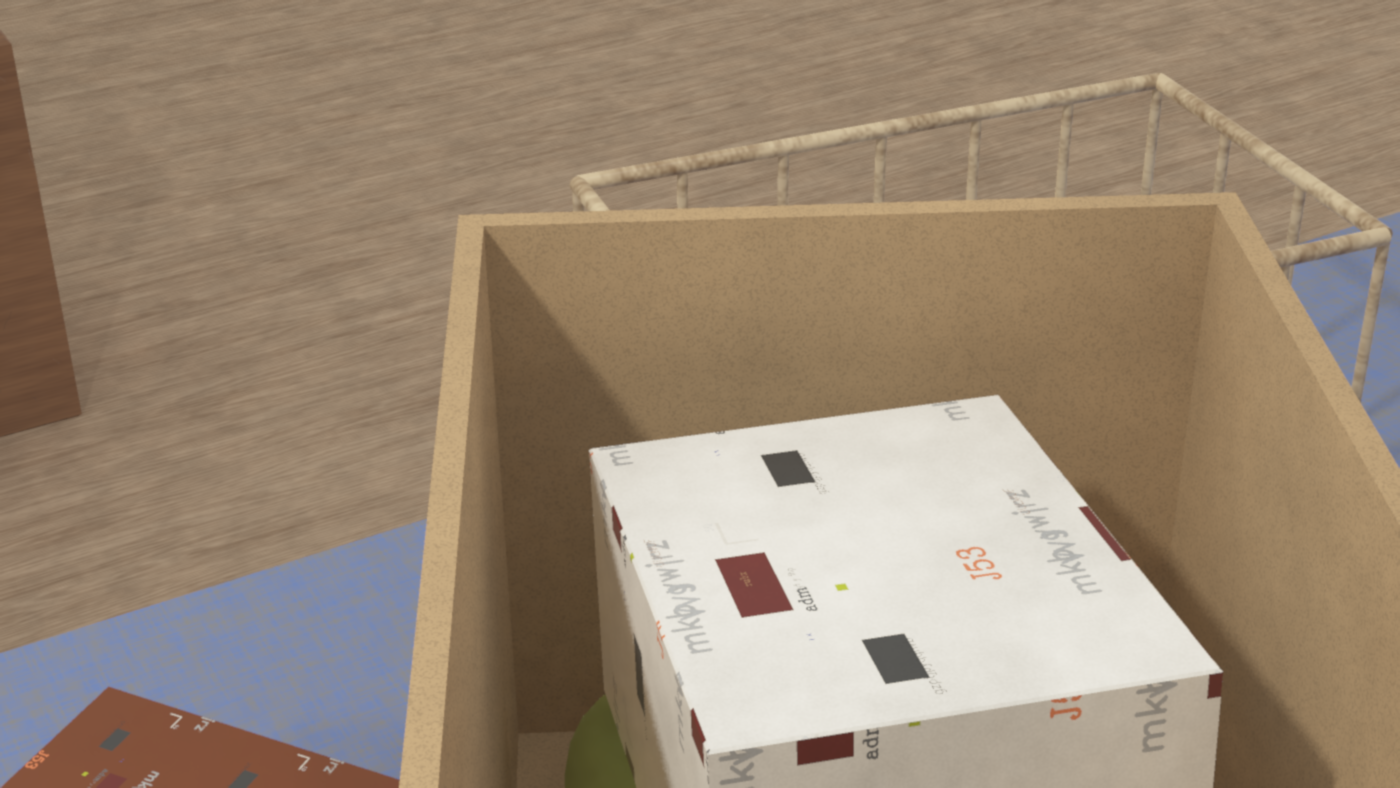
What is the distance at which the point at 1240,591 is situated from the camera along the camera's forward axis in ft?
2.273

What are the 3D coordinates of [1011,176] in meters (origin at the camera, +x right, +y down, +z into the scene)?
(0.457, -0.319, 3.114)

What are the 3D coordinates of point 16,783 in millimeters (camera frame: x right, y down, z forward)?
(-220, 126, 685)

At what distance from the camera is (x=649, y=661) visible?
1.988ft

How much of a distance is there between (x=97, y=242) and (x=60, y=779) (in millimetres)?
2383

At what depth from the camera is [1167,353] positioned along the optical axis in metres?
0.735

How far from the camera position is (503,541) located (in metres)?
0.752

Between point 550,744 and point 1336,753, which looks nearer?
point 1336,753

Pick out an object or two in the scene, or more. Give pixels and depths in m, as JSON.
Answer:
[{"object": "box", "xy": [885, 614], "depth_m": 0.582}]

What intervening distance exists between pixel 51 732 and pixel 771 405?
1.025ft

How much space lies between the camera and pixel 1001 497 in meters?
0.639

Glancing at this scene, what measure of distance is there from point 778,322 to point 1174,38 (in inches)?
117.81

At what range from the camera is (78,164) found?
10.412 ft

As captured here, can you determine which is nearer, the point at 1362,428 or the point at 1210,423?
the point at 1362,428

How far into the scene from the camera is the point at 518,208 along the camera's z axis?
303.8 centimetres

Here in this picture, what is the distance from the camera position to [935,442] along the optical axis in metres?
0.673

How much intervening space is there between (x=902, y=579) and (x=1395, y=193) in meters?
2.656

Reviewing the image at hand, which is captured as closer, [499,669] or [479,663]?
[479,663]
